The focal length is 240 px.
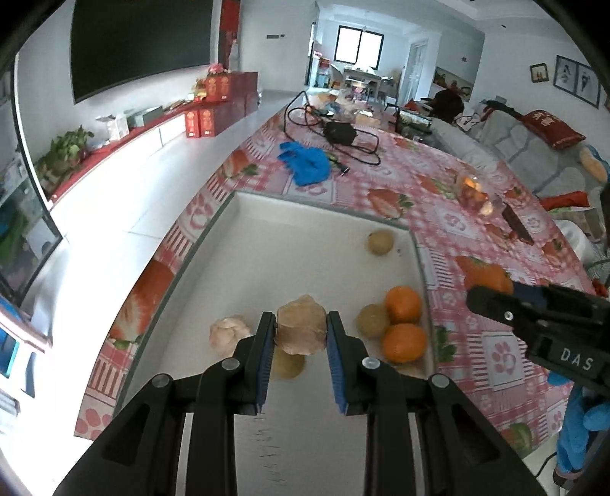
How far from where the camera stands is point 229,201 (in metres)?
0.242

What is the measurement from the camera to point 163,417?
4.9cm

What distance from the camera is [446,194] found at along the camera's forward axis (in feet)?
1.320

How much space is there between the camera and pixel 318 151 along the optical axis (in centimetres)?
36.0

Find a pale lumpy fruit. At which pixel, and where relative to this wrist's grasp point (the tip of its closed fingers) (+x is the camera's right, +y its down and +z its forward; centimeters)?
[301, 329], offset (0.1, -0.3, -2.6)

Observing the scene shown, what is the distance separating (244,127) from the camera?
82.34 inches

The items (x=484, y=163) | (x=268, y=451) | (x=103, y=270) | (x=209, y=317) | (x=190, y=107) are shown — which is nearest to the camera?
(x=268, y=451)

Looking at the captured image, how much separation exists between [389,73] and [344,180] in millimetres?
6368

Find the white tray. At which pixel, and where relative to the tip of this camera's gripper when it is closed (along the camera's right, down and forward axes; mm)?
[244,244], offset (-57, -51, 110)

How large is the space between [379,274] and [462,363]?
0.428ft

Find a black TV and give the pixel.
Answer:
(137, 42)

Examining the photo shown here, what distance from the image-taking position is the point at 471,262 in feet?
0.890

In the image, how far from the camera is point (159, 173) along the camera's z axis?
4.464 ft

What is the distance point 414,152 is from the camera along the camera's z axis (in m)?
0.541

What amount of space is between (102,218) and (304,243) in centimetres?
143.1

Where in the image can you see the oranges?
(403, 328)

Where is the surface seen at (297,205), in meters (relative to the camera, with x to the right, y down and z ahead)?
(-0.001, -0.060, 0.253)

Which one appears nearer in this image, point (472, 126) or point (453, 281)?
point (453, 281)

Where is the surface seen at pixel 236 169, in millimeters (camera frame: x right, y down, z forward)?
(-93, -136, 324)

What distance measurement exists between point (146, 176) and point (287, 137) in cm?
139.2

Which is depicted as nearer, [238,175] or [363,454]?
[363,454]
